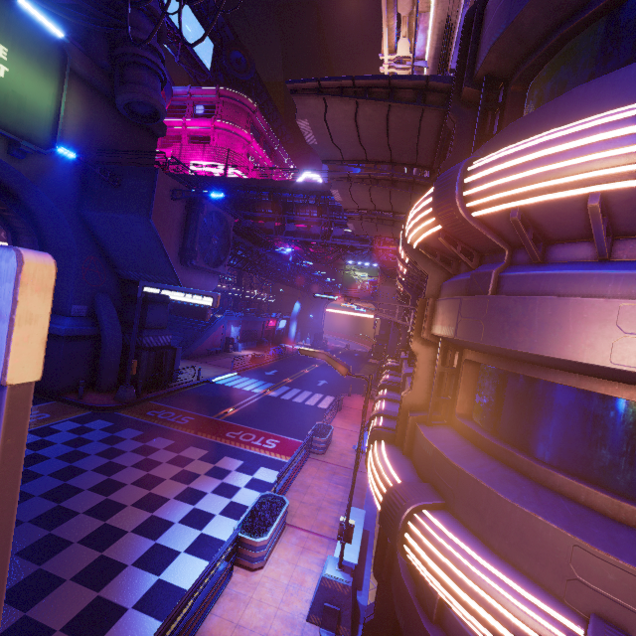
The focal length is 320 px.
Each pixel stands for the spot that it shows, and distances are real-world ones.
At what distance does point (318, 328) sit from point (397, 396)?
56.9m

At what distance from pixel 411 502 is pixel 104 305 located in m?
22.0

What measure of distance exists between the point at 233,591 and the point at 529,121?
11.1 m

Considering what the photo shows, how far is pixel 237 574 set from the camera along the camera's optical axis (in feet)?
27.3

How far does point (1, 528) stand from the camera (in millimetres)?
2467

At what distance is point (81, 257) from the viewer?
1892 centimetres

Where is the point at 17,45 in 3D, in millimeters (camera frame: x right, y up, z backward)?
(-13212, 11989, -13977)

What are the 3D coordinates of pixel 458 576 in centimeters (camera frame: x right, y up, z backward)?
(154, -283, -348)

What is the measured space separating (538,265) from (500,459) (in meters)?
2.63

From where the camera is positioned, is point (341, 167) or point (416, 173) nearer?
point (416, 173)

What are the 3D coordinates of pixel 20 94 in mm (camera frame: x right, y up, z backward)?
(-13432, 10069, -14352)

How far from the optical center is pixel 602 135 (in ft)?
9.39

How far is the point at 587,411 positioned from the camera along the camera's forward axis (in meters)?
3.68

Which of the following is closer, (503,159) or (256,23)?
(503,159)

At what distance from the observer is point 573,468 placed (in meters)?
3.73

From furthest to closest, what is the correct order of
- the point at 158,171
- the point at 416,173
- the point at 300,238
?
the point at 300,238 → the point at 416,173 → the point at 158,171

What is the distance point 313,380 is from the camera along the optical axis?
33.8 meters

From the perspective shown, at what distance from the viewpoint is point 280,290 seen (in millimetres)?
67000

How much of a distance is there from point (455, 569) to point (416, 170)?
807 inches

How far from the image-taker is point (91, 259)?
19547mm

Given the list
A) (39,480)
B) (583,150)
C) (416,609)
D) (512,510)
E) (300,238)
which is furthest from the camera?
(300,238)

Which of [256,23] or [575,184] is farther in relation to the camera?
[256,23]

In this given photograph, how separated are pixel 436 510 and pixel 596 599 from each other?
5.63ft
